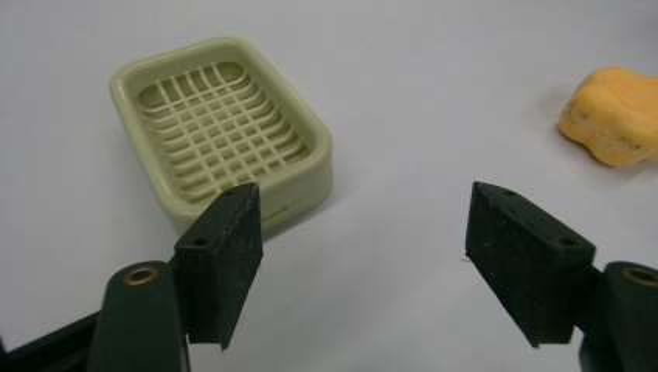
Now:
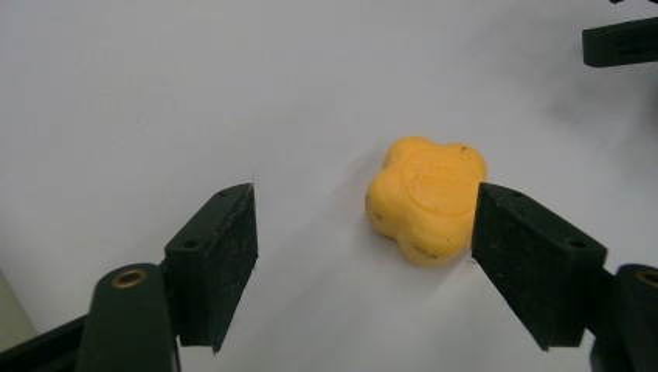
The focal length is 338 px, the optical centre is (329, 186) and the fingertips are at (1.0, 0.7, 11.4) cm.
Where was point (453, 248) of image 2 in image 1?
[657, 141]
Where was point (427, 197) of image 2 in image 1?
[635, 101]
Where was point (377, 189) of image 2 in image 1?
[588, 94]
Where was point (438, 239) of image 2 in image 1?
[646, 130]
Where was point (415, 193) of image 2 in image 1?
[625, 97]
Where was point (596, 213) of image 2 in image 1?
out of view
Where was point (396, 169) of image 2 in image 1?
[604, 83]
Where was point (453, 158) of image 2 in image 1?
[653, 83]
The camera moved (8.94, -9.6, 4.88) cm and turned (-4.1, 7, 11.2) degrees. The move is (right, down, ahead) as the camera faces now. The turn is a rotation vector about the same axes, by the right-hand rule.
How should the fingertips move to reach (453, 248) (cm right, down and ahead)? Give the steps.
Same point in image 1: (657, 141)
Lens distortion: small
With the camera's turn undone = (657, 141) rotated by (4.1, -7, -11.2) degrees = (575, 68)
Parallax in y = 68 - 248 = -180 px
Pixels from centre = 68 - 186 = -118 px
Depth = (focal length * move down - pixels from centre * move ahead) / parallax = (338 * (-9.6) - (-118) * 4.88) / (-180) = (-3244.8 - (-575.84)) / (-180) = -2668.96 / (-180) = 14.8 cm
Right of the camera = (x - centre x) * depth / focal length = (453 - 329) * 14.8 / 338 = 5.4 cm
Down from the camera = (y - centre y) * depth / focal length = (248 - 186) * 14.8 / 338 = 2.7 cm
From the fingertips = (right, down, depth) - fingertips = (5.4, 2.7, 14.8) - (1.0, 0.7, 11.4) = (4.4, 2.0, 3.4) cm
Would the fingertips close on that exact spot? no
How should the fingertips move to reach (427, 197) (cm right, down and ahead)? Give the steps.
Same point in image 1: (635, 101)
Lens distortion: small
With the camera's turn undone = (635, 101) rotated by (4.1, -7, -11.2) degrees = (551, 33)
Parallax in y = 33 - 197 = -164 px
Pixels from centre = 33 - 186 = -153 px
Depth = (focal length * move down - pixels from centre * move ahead) / parallax = (338 * (-9.6) - (-153) * 4.88) / (-164) = (-3244.8 - (-746.64)) / (-164) = -2498.16 / (-164) = 15.2 cm
Right of the camera = (x - centre x) * depth / focal length = (427 - 329) * 15.2 / 338 = 4.4 cm
Down from the camera = (y - centre y) * depth / focal length = (197 - 186) * 15.2 / 338 = 0.5 cm
From the fingertips = (right, down, depth) - fingertips = (4.4, 0.5, 15.2) - (1.0, 0.7, 11.4) = (3.4, -0.2, 3.8) cm
Would the fingertips close on that exact spot? no
